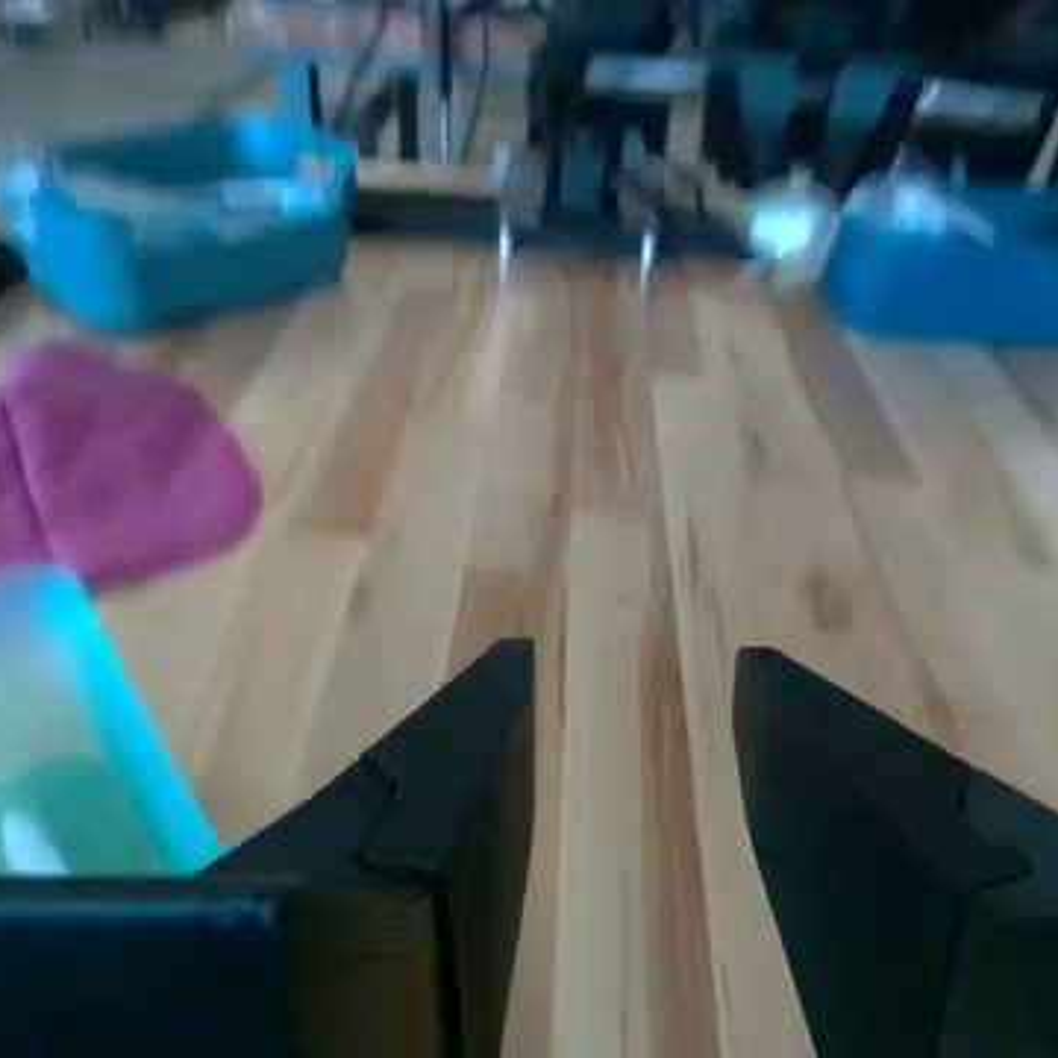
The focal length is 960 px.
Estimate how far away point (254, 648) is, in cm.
36.0
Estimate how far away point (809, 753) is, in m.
0.082
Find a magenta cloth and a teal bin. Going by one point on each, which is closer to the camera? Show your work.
Magenta cloth: pixel (86, 474), depth ≈ 43.2 cm
Teal bin: pixel (139, 274), depth ≈ 54.4 cm
Compare the depths: 43.2 < 54.4
Closer: magenta cloth
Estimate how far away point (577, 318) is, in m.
0.626
